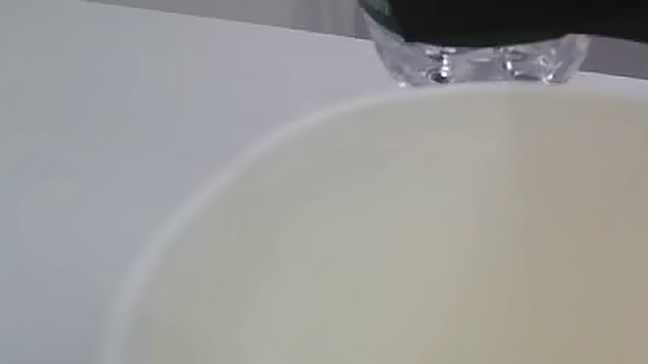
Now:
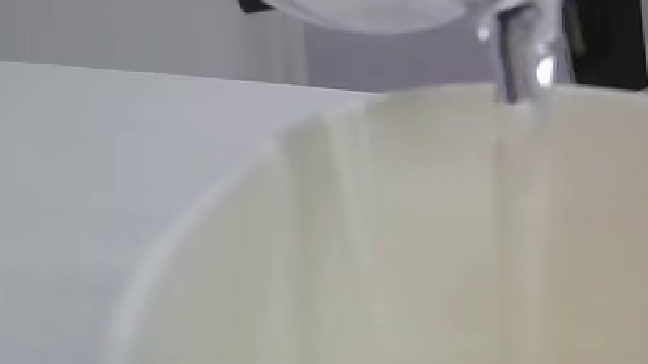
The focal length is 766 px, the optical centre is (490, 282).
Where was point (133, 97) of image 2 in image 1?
[225, 52]
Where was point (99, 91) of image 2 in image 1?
[194, 45]
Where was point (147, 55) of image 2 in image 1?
[210, 14]
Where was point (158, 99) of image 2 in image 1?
[248, 55]
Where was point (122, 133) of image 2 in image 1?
[220, 84]
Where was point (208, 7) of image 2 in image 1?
out of view
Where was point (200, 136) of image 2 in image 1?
[290, 91]
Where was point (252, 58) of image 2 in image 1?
[304, 22]
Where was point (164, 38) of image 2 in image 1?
out of view
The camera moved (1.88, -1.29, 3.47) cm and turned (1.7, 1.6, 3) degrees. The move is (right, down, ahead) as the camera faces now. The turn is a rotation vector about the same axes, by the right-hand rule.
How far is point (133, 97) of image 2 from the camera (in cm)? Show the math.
In image 1: (225, 52)
Lens distortion: small
With the camera's turn undone = (225, 52) rotated by (-1.7, -1.6, -3) degrees = (192, 89)
Parallax in x = 192 - 133 = 59 px
Pixels from centre = 192 - 490 = -298 px
Depth = (focal length * move right - pixels from centre * move ahead) / parallax = (766 * 1.88 - (-298) * 3.47) / 59 = (1440.08 - (-1034.06)) / 59 = 2474.14 / 59 = 41.9 cm
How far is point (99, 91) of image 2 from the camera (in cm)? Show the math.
In image 1: (194, 45)
Lens distortion: small
With the camera's turn undone = (194, 45) rotated by (-1.7, -1.6, -3) degrees = (160, 83)
Parallax in x = 160 - 99 = 61 px
Pixels from centre = 160 - 490 = -330 px
Depth = (focal length * move right - pixels from centre * move ahead) / parallax = (766 * 1.88 - (-330) * 3.47) / 61 = (1440.08 - (-1145.1)) / 61 = 2585.18 / 61 = 42.4 cm
